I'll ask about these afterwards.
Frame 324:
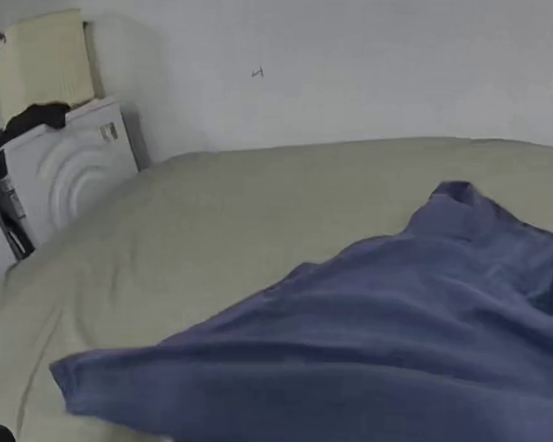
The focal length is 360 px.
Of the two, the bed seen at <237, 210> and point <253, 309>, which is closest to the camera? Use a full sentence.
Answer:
The bed seen at <237, 210> and point <253, 309> differ in depth, and the closer of them is point <253, 309>.
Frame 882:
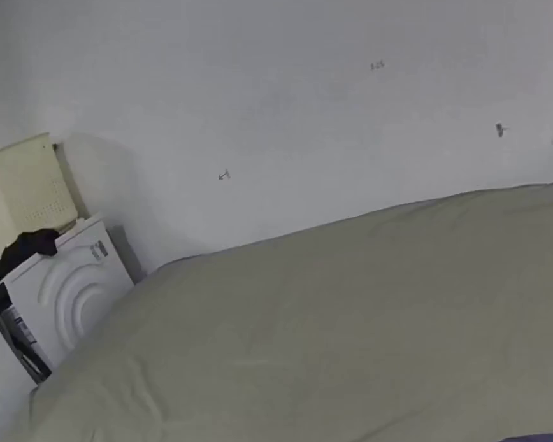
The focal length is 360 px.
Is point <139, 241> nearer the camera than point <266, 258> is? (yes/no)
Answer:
No.
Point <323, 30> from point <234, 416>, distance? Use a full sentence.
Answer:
The estimated distance from point <234, 416> to point <323, 30> is 1132 mm.
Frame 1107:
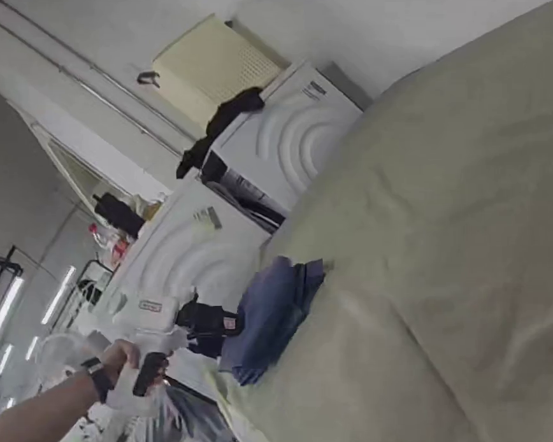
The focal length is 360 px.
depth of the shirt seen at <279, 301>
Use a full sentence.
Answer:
Measured from the camera, the shirt seen at <279, 301> is 461 mm away.
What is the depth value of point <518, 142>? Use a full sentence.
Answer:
The camera sees point <518, 142> at a depth of 303 mm.
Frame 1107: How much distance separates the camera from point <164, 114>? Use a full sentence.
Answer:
Point <164, 114> is at a depth of 2093 mm.
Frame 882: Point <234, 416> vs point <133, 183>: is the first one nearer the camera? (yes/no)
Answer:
Yes.
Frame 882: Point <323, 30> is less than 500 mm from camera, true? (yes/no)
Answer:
No.
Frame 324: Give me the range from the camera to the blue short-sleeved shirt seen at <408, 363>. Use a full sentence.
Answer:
Measured from the camera, the blue short-sleeved shirt seen at <408, 363> is 258 mm away.
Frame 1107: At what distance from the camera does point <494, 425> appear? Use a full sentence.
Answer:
Seen from the camera, point <494, 425> lies at a depth of 136 mm.
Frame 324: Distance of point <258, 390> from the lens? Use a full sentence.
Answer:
The range from the camera to point <258, 390> is 272 mm.
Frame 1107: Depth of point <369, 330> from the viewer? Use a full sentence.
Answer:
From where the picture was taken, point <369, 330> is about 304 mm away.
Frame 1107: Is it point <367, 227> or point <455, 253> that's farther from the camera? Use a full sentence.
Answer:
Between point <455, 253> and point <367, 227>, the one that lies farther from the camera is point <367, 227>.
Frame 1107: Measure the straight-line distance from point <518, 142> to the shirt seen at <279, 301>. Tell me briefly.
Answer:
Straight-line distance, point <518, 142> to the shirt seen at <279, 301>: 336 mm.
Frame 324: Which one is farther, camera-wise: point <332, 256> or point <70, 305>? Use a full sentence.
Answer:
Between point <332, 256> and point <70, 305>, the object deeper in the scene is point <70, 305>.
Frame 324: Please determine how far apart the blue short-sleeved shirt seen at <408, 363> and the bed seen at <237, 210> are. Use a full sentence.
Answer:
The real-world distance between the blue short-sleeved shirt seen at <408, 363> and the bed seen at <237, 210> is approximately 502 mm.
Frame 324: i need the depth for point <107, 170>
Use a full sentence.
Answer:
The range from the camera to point <107, 170> is 1410 mm.
